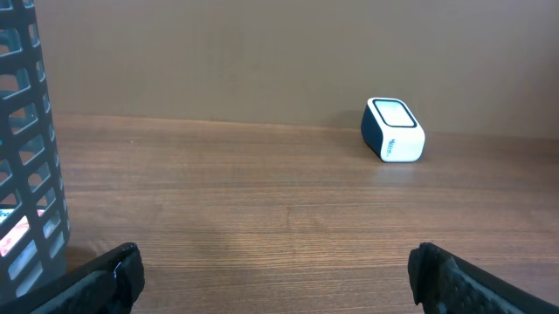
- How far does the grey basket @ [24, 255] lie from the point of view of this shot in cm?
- About 19.8 cm.
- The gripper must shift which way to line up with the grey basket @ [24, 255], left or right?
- Left.
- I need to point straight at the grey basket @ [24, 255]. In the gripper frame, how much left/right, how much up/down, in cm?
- Left by 18.1 cm, down by 7.7 cm.
